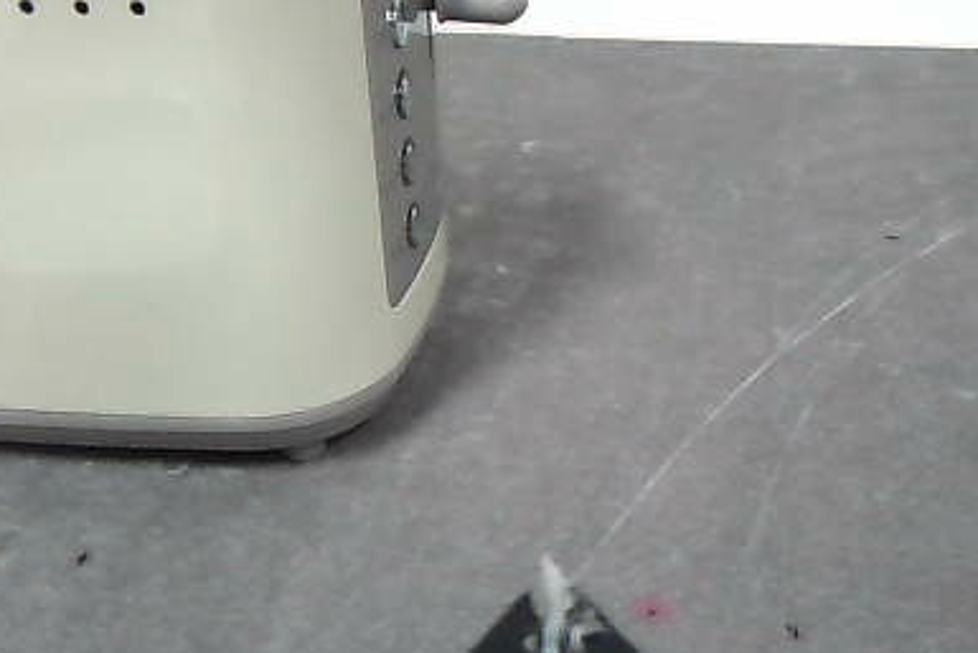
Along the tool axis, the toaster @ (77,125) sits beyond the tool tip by 7 inches.
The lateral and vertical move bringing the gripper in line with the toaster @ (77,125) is 5 inches left and 1 inch up.
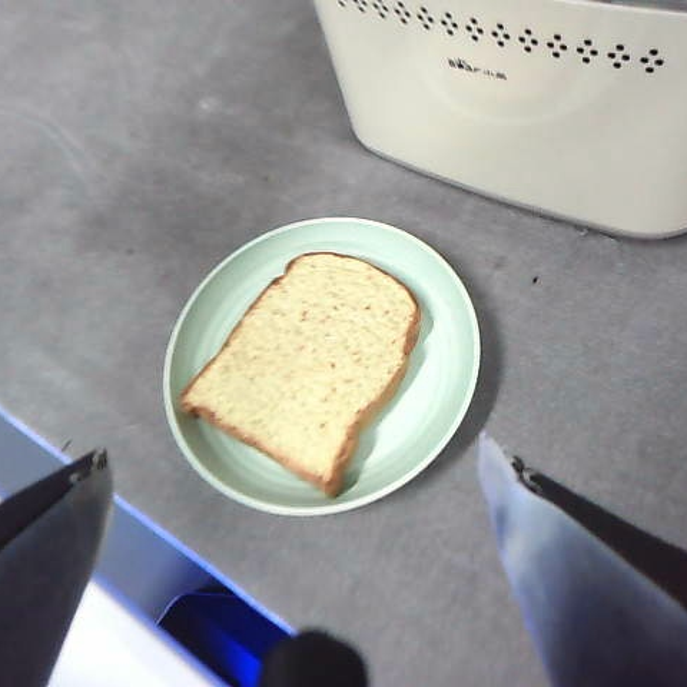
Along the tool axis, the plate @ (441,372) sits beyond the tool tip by 9 inches.
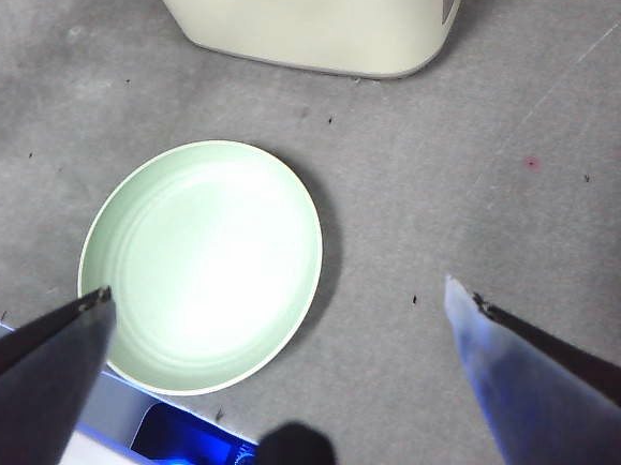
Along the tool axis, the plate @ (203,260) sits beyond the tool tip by 9 inches.
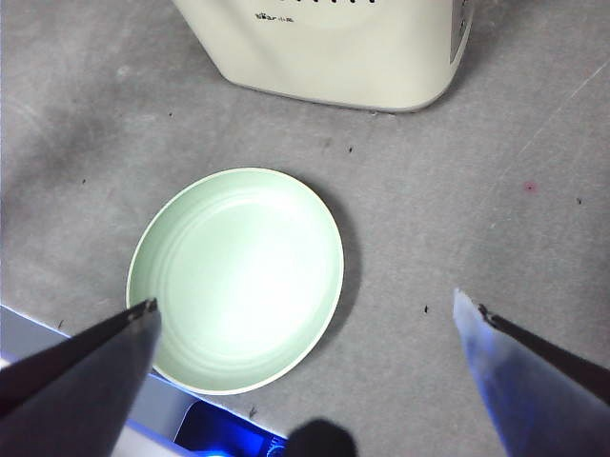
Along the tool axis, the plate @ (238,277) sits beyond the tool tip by 9 inches.
